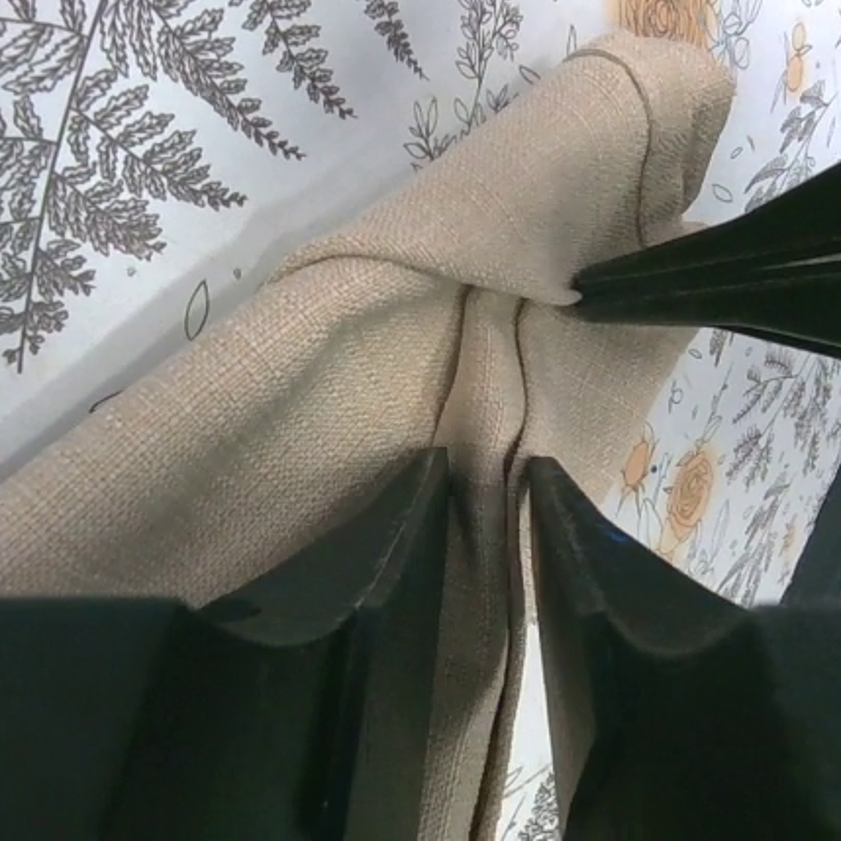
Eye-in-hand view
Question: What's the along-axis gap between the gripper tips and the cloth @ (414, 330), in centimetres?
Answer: Approximately 1.5 centimetres.

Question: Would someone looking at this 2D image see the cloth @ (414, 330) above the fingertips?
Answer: Yes.

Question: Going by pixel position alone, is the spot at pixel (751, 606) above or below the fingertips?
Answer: Below.

